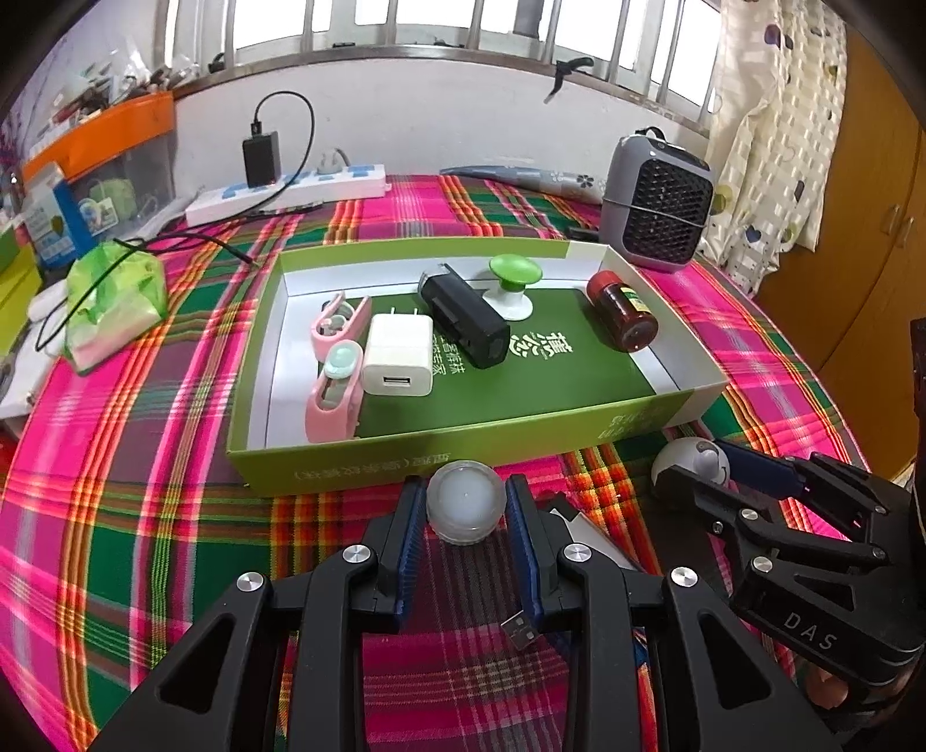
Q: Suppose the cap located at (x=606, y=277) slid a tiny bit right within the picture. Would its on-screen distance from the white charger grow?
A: Yes
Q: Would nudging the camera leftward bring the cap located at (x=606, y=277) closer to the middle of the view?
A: No
